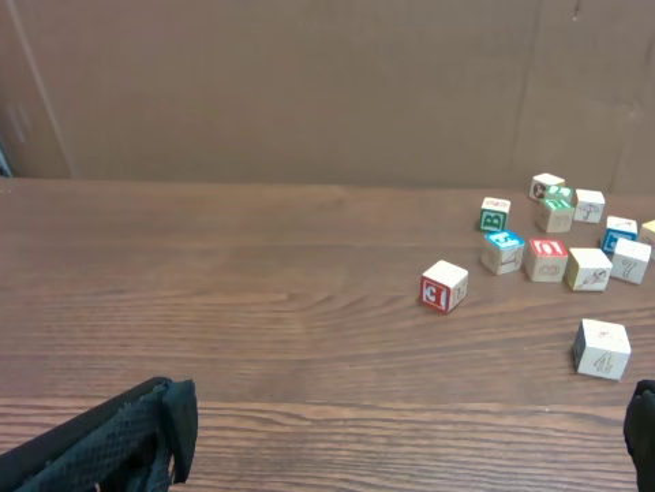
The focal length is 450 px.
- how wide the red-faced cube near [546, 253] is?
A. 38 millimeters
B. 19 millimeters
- A
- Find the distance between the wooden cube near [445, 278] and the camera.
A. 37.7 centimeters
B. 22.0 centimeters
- A
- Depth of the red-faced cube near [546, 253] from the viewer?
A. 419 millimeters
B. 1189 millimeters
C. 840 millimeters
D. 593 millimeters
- A
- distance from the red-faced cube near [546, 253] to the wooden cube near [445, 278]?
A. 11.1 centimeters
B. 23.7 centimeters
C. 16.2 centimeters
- A
